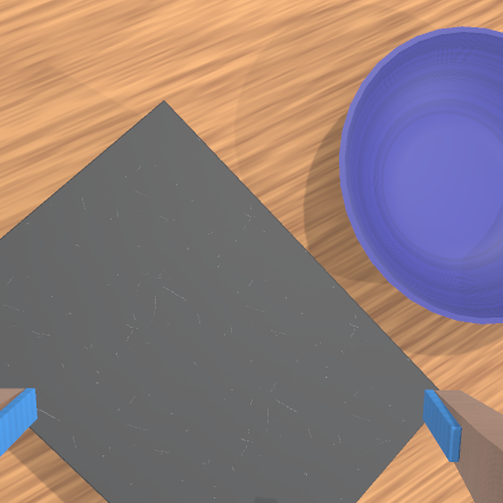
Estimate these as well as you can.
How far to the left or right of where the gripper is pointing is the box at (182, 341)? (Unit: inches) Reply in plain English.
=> Maybe 1.1 in left.
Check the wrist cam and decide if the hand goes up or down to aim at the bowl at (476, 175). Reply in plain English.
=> Looks like up.
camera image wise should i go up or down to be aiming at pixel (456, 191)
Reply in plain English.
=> Up, toward pixel (456, 191).
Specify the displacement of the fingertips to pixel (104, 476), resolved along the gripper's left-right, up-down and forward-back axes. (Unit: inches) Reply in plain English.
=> To get to pixel (104, 476): 2.3 in left, 2.5 in down and 2.6 in forward.
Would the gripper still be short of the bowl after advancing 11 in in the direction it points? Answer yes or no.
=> No.
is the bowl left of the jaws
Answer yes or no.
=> No.
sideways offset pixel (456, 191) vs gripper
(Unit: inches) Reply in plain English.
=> 4.7 in right, approximately.
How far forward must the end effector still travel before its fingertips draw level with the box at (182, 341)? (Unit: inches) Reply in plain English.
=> About 3.3 in along the axis.
